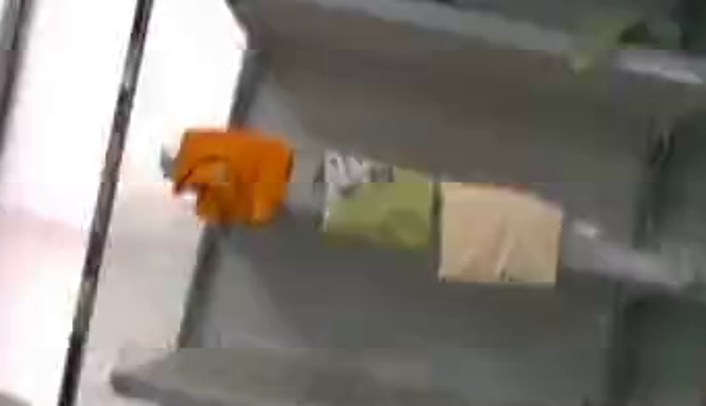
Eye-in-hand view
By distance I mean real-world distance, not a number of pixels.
Between the spot at (36, 342) and the spot at (539, 344), the distance is 1.2 m.
Looking through the camera, the spot at (73, 160) is about 1.7 m away.
The distance between the camera and the spot at (158, 291) comes out to 1.4 m.
Depth-wise, of the spot at (539, 344) and the spot at (32, 114), the nearer is the spot at (539, 344).
Of the spot at (36, 342) and the spot at (618, 168), the shallower in depth is the spot at (618, 168).
The actual distance between the spot at (539, 226) and the spot at (73, 160) is close to 1.1 m.
The camera sees the spot at (539, 226) at a depth of 1.1 m.
